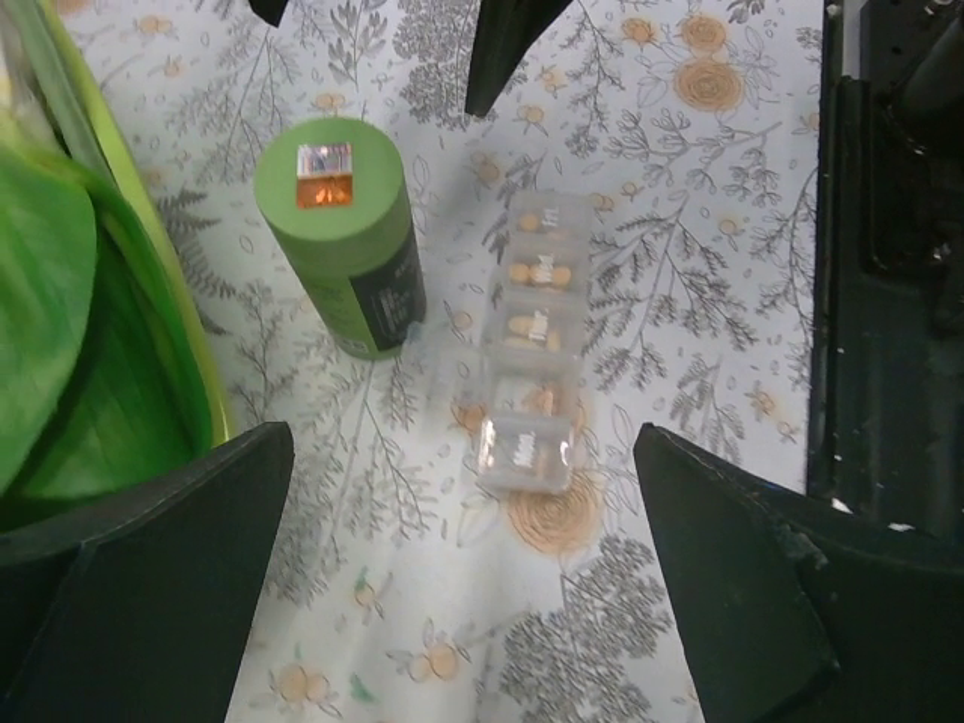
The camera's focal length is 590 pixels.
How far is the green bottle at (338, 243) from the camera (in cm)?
20.3
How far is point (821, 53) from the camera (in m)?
0.35
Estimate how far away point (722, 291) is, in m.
0.29
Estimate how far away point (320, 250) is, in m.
0.19
